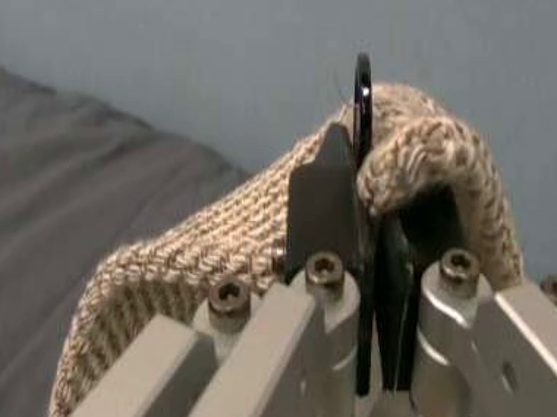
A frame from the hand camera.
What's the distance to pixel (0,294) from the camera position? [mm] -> 420 mm.
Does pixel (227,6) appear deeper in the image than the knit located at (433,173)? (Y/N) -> Y.
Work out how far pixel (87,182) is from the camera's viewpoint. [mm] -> 529 mm.
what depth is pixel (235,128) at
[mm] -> 597 mm.
